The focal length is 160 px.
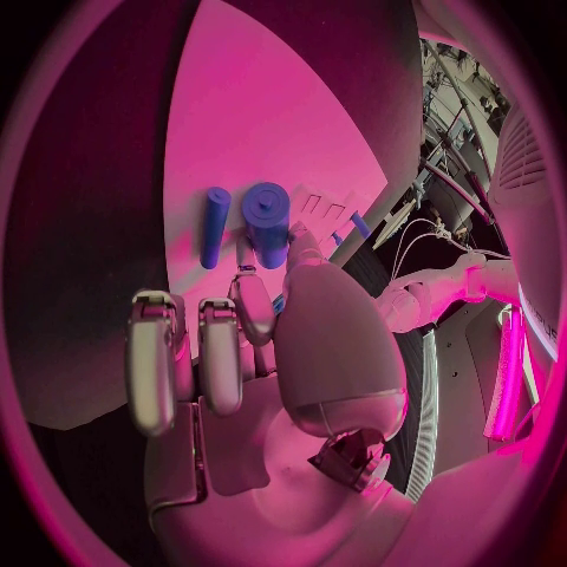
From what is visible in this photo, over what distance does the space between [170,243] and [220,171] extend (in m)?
0.051

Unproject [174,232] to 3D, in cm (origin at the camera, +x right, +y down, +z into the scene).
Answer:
(-6.8, -2.6, 8.8)

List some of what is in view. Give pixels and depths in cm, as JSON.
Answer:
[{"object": "thin blue rod", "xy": [213, 226], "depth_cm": 8.8}, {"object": "fat blue cylinder", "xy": [268, 219], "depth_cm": 10.1}]

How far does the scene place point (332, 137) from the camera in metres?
0.111

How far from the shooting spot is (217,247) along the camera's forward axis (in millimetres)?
102

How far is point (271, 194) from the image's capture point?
0.104m

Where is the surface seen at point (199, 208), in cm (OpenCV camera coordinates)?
(-5.1, -3.8, 9.0)

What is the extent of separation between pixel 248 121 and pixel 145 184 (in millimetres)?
62

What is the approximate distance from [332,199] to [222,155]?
4.73 inches

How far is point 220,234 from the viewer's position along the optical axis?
0.095 m

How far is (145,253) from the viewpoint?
85 millimetres

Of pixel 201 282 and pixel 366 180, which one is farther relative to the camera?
pixel 366 180

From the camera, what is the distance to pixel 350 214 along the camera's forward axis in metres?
0.253

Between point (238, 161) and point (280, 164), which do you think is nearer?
point (238, 161)

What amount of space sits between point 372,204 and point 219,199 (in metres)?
0.377

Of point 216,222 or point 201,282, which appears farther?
point 201,282

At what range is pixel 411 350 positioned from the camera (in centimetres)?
177.9

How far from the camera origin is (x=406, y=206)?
1191mm
